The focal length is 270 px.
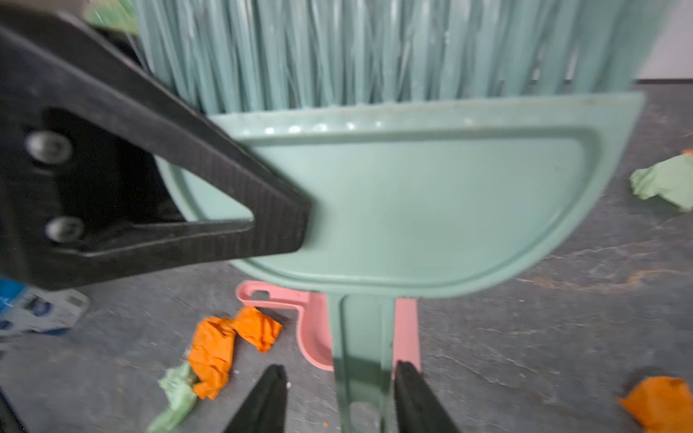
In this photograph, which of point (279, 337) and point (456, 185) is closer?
point (456, 185)

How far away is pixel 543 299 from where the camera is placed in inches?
10.85

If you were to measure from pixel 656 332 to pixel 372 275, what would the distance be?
31.4cm

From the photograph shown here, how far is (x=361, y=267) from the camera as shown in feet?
0.28

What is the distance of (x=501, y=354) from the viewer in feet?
0.85

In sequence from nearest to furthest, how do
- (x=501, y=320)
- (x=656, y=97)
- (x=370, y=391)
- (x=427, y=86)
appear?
(x=427, y=86) < (x=370, y=391) < (x=501, y=320) < (x=656, y=97)

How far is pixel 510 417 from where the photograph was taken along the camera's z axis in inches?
9.09

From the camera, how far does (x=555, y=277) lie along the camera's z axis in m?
0.28

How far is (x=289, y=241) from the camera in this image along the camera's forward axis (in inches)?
3.11

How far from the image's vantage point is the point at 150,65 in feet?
0.23

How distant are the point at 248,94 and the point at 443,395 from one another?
11.16 inches

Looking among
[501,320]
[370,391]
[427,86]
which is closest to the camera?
[427,86]

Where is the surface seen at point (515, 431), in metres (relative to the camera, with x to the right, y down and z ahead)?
(0.141, 0.168, 0.226)

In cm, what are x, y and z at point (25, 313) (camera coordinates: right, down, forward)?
(-44.0, 12.5, 35.3)

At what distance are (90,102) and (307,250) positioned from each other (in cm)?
6.2

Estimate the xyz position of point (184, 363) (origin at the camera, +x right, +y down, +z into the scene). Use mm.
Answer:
(-206, 174, 332)

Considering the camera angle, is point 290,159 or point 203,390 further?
point 203,390

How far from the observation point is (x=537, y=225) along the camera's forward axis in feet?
0.23

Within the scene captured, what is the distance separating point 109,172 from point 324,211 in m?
0.06

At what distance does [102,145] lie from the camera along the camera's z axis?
2.88 inches

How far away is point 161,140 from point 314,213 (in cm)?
4.2
